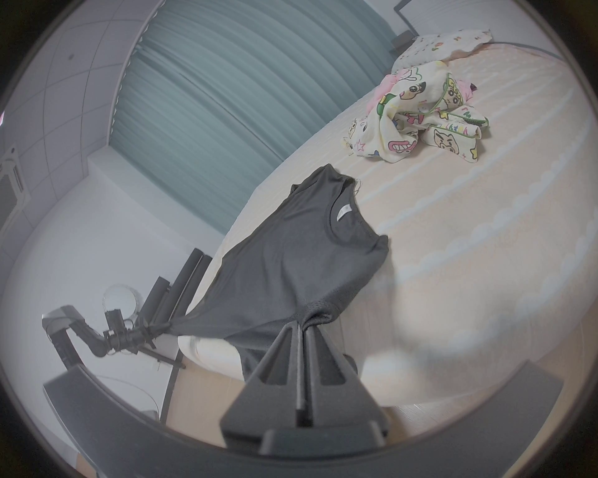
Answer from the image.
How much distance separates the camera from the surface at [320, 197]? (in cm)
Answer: 35.4 cm
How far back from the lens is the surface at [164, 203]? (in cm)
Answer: 188.4 cm
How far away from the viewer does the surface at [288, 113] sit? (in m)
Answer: 1.286 m
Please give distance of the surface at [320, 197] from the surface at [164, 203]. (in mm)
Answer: 2543 mm
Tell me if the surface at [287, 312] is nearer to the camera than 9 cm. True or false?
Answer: false
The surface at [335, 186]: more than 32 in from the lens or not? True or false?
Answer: false
